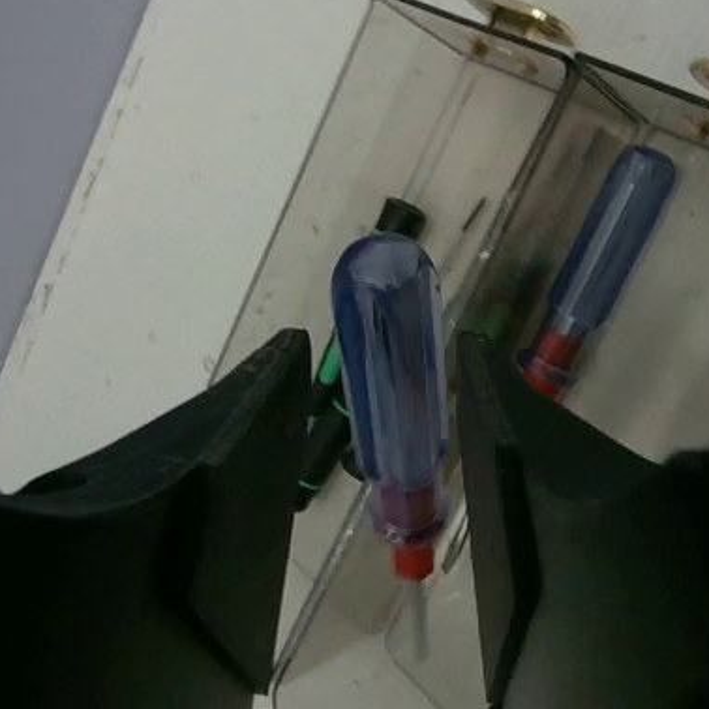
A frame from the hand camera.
(1) how far r the fingers from the blue-and-red-handled screwdriver near (392, 372)
I need it in inches. Digits only.
Solution: 0.7
